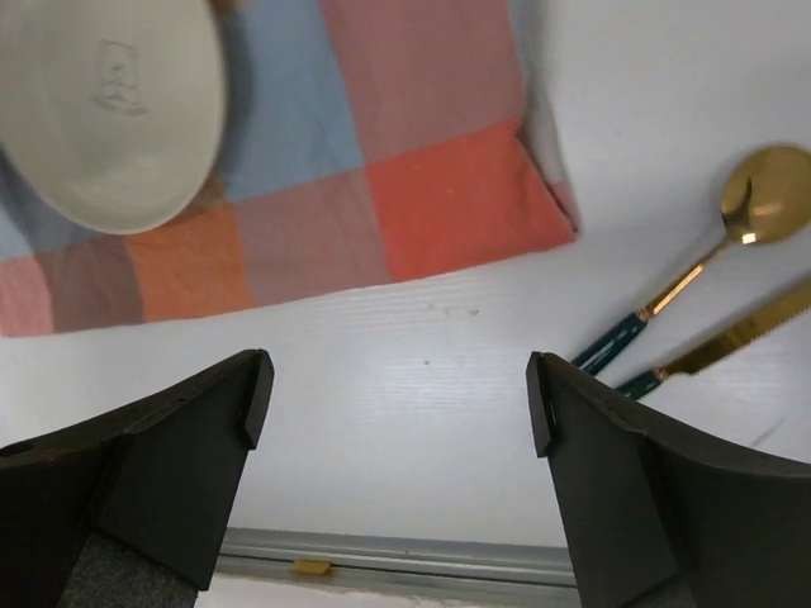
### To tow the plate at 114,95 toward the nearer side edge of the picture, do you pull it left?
Yes

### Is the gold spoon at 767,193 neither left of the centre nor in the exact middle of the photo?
Yes

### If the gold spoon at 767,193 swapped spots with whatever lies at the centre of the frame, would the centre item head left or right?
Right

